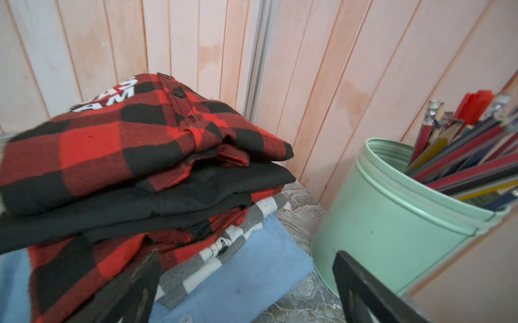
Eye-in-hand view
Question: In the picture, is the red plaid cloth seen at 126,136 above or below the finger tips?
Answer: above

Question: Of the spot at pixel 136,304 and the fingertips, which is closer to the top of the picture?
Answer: the fingertips

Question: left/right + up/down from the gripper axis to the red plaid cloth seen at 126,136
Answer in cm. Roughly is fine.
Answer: left by 11cm, then up by 4cm

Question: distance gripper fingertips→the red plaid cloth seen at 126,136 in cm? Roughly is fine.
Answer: about 14cm

